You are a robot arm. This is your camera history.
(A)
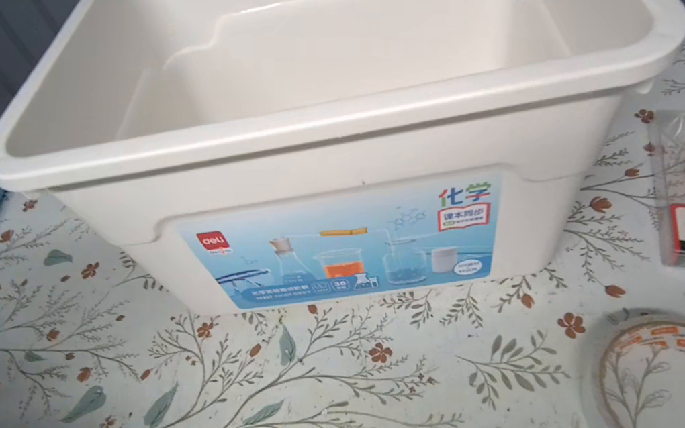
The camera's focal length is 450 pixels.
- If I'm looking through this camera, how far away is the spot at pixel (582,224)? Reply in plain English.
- In camera coordinates, the spot at pixel (582,224) has a depth of 0.335 meters.
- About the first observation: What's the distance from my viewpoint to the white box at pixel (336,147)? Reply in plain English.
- The camera depth at the white box at pixel (336,147) is 0.212 meters.
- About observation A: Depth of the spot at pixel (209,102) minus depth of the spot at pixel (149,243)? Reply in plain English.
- The spot at pixel (209,102) sits deeper in the scene than the spot at pixel (149,243), by 0.158 meters.
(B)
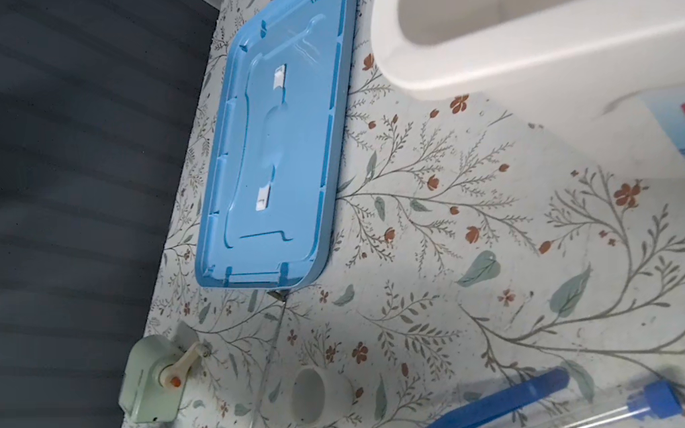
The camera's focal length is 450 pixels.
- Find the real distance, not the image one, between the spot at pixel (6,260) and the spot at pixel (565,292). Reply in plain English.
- The real-world distance between the spot at pixel (6,260) and the spot at pixel (565,292) is approximately 0.683 meters.
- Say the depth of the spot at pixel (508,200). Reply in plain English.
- The camera sees the spot at pixel (508,200) at a depth of 0.299 meters.
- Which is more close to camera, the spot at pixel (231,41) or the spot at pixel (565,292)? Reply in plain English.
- Measured from the camera, the closer of the spot at pixel (231,41) and the spot at pixel (565,292) is the spot at pixel (565,292).
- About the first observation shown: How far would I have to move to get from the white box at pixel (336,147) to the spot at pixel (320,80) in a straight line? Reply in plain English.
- Straight-line distance, the white box at pixel (336,147) to the spot at pixel (320,80): 0.224 meters.
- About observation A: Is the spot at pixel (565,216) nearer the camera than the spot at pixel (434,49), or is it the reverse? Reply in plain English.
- Of the spot at pixel (565,216) and the spot at pixel (434,49), the one in front from the camera's view is the spot at pixel (565,216).
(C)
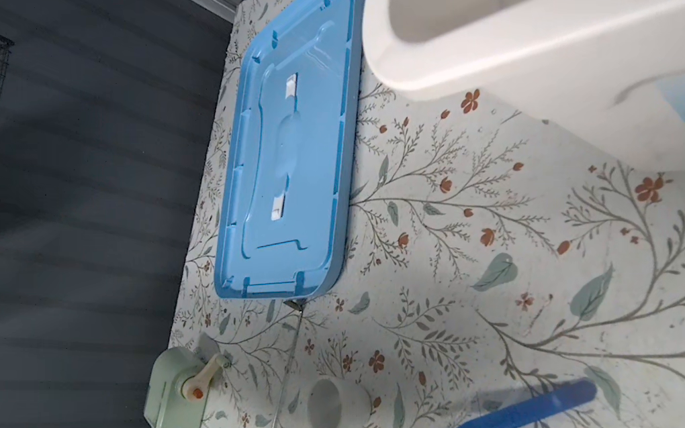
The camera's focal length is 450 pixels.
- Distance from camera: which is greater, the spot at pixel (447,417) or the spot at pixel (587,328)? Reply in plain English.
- Between the spot at pixel (447,417) and the spot at pixel (587,328), the more distant from the lens is the spot at pixel (447,417).
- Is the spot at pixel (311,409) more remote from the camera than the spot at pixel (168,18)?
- no
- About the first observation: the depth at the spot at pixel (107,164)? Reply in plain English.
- Along the camera's viewing axis, the spot at pixel (107,164) is 0.204 meters out.
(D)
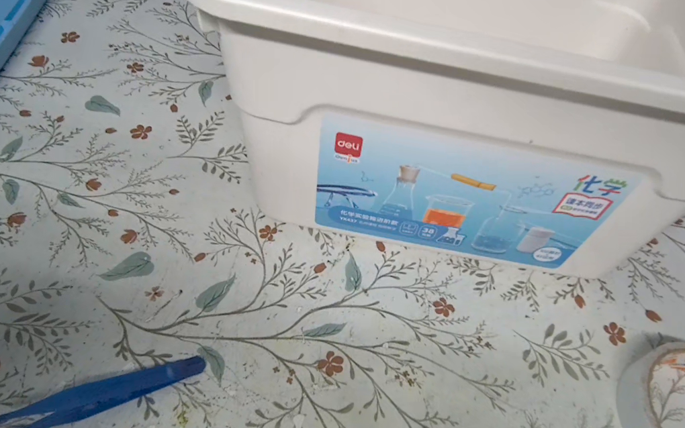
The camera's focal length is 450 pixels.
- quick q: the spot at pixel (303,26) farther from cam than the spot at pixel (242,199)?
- no
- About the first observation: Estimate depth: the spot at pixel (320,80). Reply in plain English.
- As far as I can tell, the spot at pixel (320,80) is 0.420 meters from the camera.
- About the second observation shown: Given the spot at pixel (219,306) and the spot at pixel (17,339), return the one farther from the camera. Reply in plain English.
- Measured from the camera, the farther of the spot at pixel (219,306) and the spot at pixel (17,339) is the spot at pixel (17,339).
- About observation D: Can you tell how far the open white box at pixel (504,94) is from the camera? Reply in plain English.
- As far as I can tell, the open white box at pixel (504,94) is 0.218 meters from the camera.
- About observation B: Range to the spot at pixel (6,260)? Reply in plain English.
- The camera sees the spot at pixel (6,260) at a depth of 0.618 meters.
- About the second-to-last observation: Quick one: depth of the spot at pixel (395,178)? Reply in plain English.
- Measured from the camera, the spot at pixel (395,178) is 0.386 meters away.
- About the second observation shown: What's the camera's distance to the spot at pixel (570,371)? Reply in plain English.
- Relative to the camera, the spot at pixel (570,371) sits at a depth of 0.243 meters.
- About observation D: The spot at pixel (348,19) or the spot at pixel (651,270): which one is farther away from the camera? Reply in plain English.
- For the spot at pixel (348,19) versus the spot at pixel (651,270), the deeper object is the spot at pixel (651,270).
